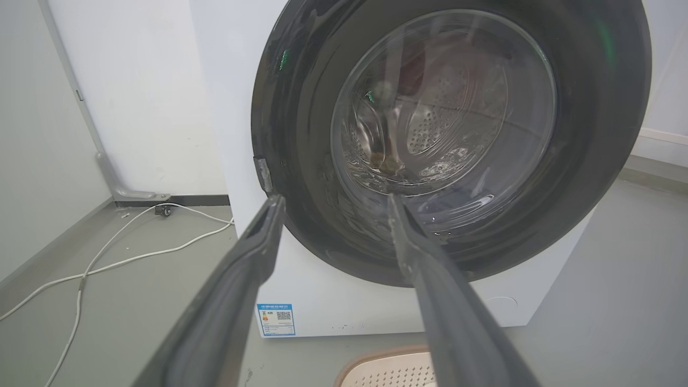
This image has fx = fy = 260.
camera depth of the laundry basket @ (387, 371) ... 448 mm
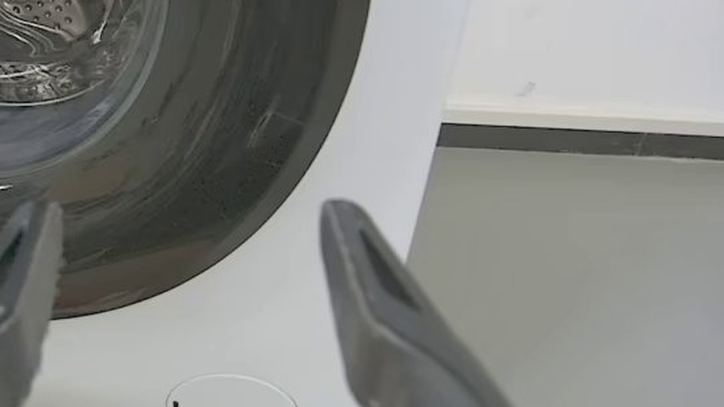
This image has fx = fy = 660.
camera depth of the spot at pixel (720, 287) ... 953 mm
